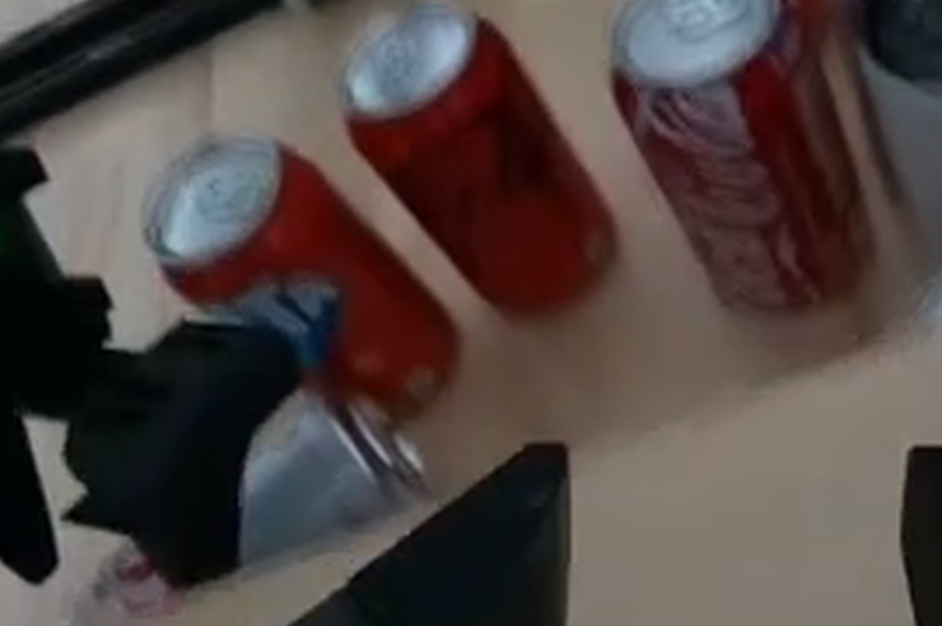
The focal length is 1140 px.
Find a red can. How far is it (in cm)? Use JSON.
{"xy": [257, 232], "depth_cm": 37.2}
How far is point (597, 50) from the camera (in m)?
0.54
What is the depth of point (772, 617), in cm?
21.5
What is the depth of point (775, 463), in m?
0.23
